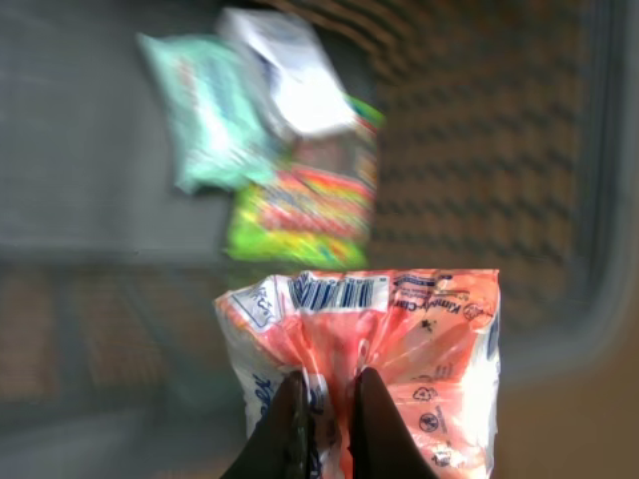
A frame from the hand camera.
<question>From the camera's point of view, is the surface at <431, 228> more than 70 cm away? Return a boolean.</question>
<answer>false</answer>
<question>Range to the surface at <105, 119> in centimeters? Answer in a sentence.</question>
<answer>The picture puts the surface at <105, 119> at a depth of 33.4 cm.</answer>
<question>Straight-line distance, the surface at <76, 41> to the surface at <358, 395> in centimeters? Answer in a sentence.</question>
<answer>The surface at <76, 41> and the surface at <358, 395> sit about 34.8 cm from each other.</answer>
